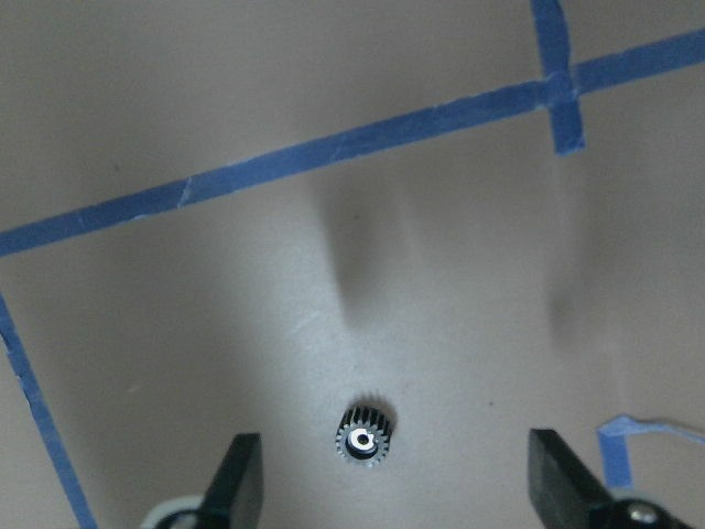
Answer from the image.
Prompt: How far is the small black toothed bearing gear near (364, 435) laterally from where the fingertips are? Tell me briefly.
Response: About 0.3in to the left, I think.

Prompt: How far should I advance the hand so its fingertips are level with the small black toothed bearing gear near (364, 435)? Answer in a sentence.
Response: I'd say 1.7in.

